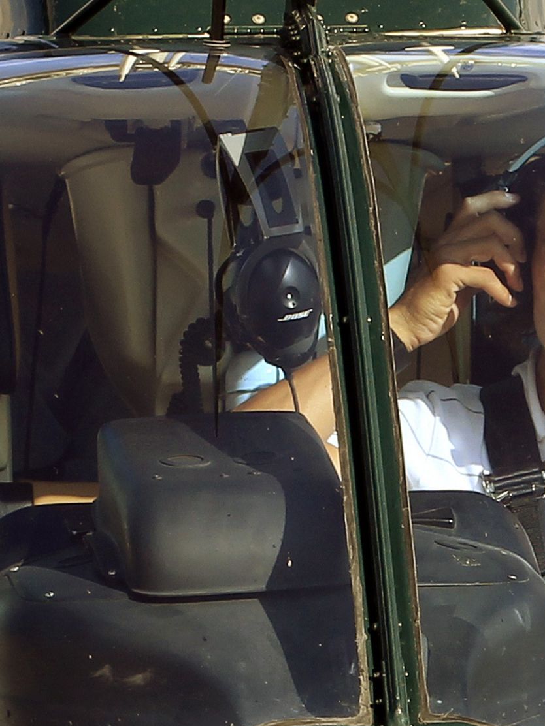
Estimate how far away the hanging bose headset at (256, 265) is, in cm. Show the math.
Opposite edges: (265, 128), (215, 410)
True span ≈ 26.1 cm
Apparent span = √((265 − 215)² + (410 − 128)²) = 286 px
Focal length ≈ 16970 px
Depth = focal length × true span ÷ apparent span = 16970 × 26.1 ÷ 286 = 1548.7 cm
